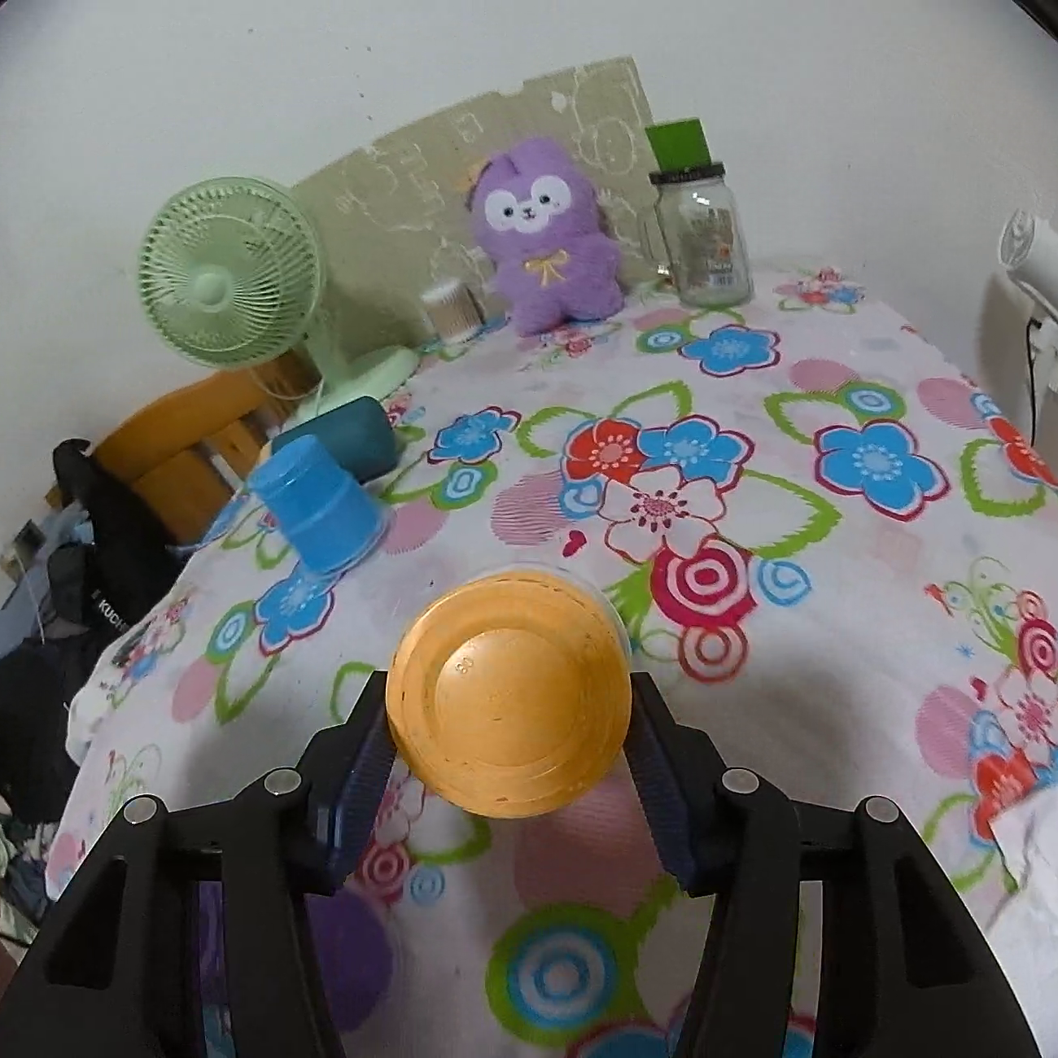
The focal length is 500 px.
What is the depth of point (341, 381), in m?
0.55
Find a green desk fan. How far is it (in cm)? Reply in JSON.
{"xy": [230, 262], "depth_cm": 36.0}
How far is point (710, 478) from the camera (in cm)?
25.4
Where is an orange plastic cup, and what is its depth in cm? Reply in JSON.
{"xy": [511, 677], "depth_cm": 10.3}
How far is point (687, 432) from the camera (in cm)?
29.0
